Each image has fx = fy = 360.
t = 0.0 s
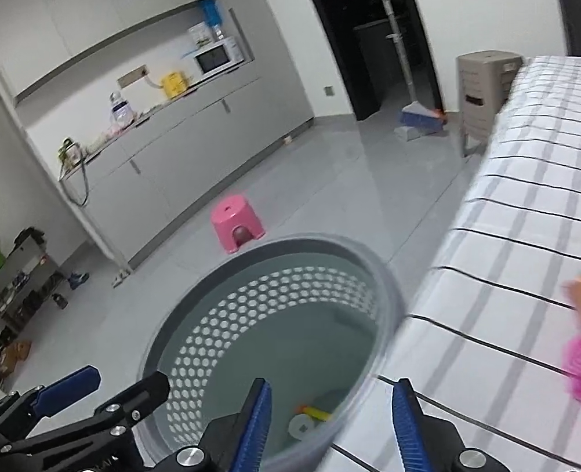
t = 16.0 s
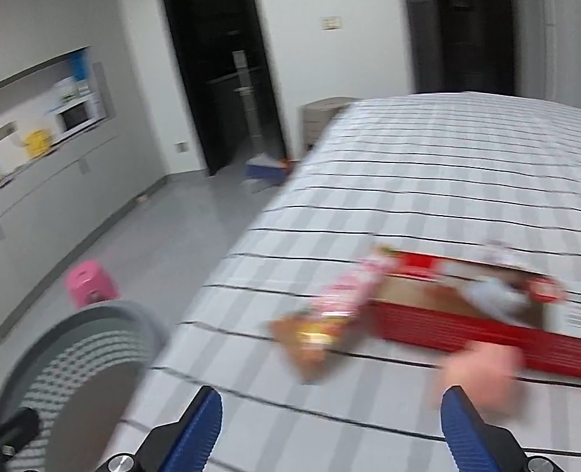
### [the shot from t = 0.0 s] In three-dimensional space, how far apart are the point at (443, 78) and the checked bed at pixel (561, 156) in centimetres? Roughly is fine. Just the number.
220

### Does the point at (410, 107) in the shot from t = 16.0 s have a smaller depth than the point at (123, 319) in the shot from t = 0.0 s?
Yes

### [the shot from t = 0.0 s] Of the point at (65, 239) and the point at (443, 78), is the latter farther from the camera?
No

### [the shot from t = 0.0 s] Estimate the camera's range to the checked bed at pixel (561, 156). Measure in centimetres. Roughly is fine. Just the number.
29

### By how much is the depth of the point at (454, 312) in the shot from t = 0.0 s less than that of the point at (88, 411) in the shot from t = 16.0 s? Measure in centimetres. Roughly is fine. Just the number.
19

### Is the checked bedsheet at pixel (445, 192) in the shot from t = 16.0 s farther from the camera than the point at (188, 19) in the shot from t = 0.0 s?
No

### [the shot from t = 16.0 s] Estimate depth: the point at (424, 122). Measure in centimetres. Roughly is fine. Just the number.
64

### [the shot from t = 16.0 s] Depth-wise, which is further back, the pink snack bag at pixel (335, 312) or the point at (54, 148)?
point at (54, 148)

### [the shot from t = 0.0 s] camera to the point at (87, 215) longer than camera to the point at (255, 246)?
Yes

